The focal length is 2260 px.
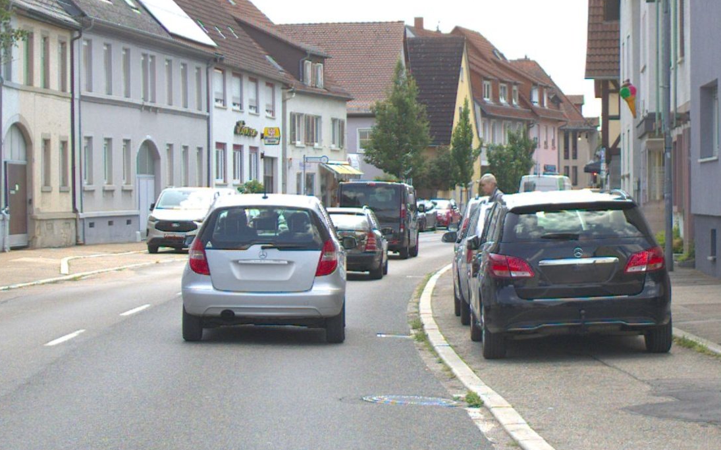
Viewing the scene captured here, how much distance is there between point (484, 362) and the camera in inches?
829

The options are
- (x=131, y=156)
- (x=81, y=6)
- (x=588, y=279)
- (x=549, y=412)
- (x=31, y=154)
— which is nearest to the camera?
(x=549, y=412)

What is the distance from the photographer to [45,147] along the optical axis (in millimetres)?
63886

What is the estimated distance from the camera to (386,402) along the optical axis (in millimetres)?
16841

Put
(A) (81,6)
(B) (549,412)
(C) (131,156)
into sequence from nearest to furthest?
(B) (549,412)
(A) (81,6)
(C) (131,156)

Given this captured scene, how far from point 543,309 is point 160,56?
57.8 meters

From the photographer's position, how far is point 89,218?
224ft

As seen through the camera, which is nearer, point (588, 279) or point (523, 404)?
point (523, 404)

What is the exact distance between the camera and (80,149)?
223 feet

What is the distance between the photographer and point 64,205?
6537cm

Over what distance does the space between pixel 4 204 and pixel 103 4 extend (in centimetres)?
1264

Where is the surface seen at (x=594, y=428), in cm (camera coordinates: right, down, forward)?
(157, 135, 1514)

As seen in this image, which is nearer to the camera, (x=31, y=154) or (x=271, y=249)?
(x=271, y=249)

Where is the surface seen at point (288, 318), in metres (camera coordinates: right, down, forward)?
(-0.74, 0.95, 23.23)

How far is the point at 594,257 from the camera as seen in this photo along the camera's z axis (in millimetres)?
20724

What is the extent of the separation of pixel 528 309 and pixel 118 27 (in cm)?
5242

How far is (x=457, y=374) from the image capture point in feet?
65.5

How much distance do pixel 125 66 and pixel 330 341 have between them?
50.1m

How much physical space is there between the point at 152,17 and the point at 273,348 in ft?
178

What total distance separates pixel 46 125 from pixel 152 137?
13342 millimetres

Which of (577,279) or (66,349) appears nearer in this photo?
(577,279)

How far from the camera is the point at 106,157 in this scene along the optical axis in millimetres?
71466

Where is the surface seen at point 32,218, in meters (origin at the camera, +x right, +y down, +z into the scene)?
(-9.06, -0.18, 62.14)
